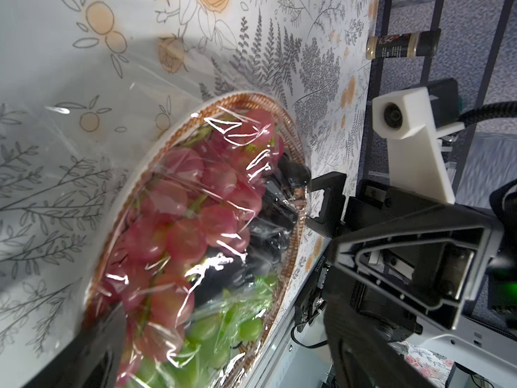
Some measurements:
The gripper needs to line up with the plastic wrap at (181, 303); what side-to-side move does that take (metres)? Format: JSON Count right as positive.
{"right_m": -0.018}

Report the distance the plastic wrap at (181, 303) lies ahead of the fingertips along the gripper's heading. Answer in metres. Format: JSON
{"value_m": 0.005}

